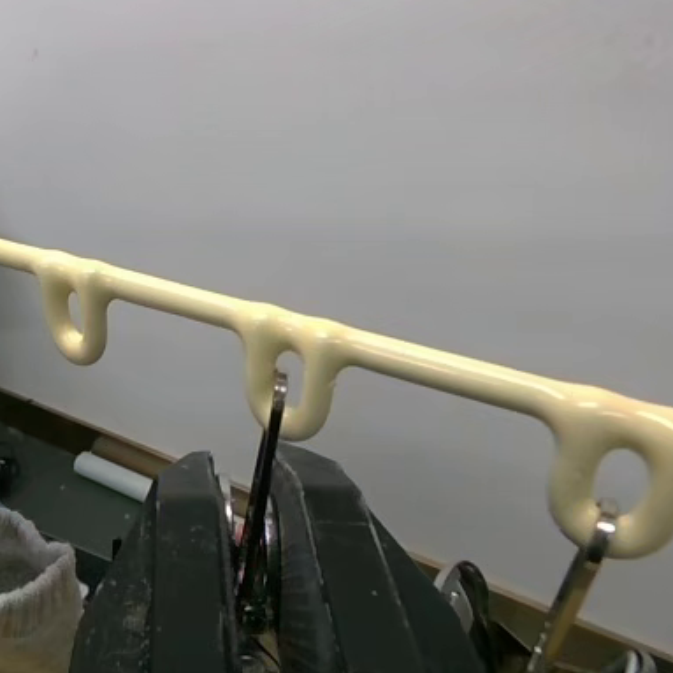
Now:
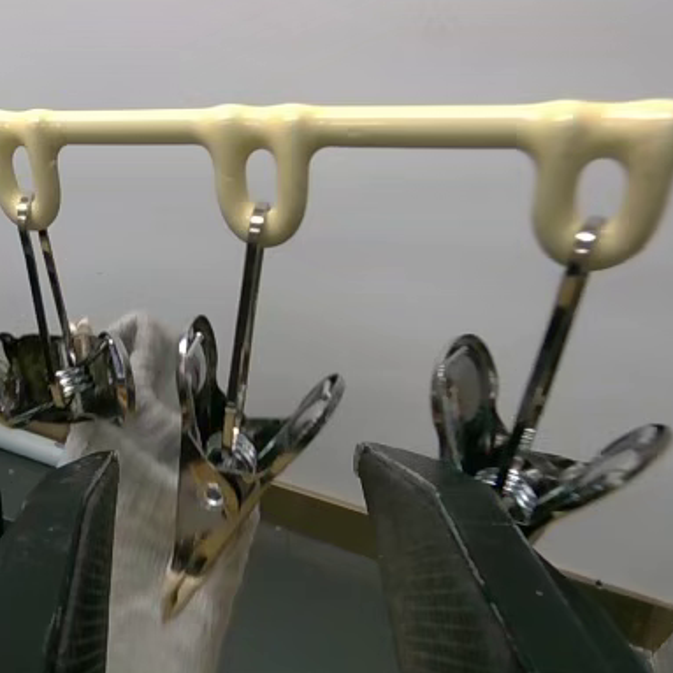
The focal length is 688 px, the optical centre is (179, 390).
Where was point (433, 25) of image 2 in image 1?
[623, 84]
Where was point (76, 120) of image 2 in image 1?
moved
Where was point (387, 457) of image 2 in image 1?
on the gripper
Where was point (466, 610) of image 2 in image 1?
on the gripper
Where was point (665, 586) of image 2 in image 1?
out of view
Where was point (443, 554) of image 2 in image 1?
on the gripper
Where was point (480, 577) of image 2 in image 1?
on the gripper
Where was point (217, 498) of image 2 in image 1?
moved
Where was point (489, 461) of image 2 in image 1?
on the gripper
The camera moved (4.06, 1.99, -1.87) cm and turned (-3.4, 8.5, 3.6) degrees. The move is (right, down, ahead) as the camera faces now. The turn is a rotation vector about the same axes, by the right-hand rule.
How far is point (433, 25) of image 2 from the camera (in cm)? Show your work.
Same point in image 1: (623, 84)
Lens distortion: too large to triangulate
Estimated depth: about 65.8 cm
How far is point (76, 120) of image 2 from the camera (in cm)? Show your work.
Same point in image 1: it moved, so can't triangulate
Estimated depth: about 11.3 cm
